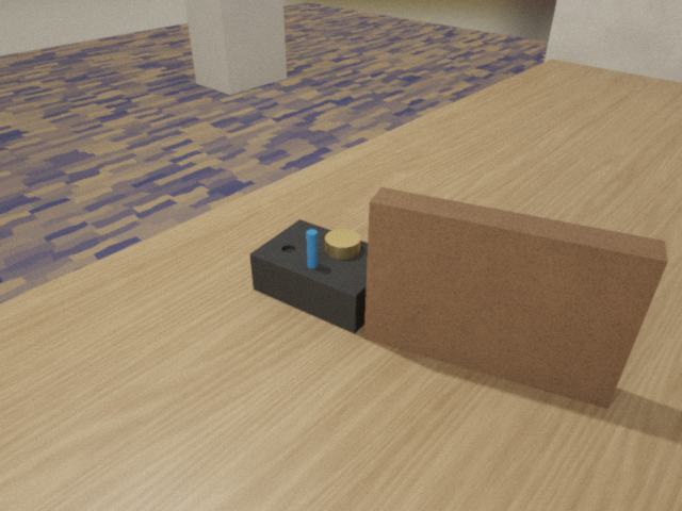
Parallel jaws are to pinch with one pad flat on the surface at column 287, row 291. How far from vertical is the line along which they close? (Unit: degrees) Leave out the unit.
90
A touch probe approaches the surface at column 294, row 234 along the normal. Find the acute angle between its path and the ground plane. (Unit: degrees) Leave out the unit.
90
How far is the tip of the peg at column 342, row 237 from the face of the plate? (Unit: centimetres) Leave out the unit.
1.0
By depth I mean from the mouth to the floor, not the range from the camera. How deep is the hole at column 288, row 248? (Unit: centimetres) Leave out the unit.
0.3
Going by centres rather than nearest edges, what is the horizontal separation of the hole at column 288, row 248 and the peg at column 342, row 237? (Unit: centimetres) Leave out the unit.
3.9
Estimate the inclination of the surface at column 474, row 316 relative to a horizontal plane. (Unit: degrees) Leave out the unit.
90
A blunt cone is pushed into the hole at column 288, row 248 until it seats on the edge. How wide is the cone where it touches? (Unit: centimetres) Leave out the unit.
1.0
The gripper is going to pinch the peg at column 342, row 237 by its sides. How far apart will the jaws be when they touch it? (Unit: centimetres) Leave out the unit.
2.5
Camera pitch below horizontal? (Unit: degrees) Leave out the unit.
34
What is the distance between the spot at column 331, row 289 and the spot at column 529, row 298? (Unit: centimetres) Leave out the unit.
12.4
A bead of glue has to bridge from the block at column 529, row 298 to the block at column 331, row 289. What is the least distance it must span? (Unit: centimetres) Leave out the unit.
0.4
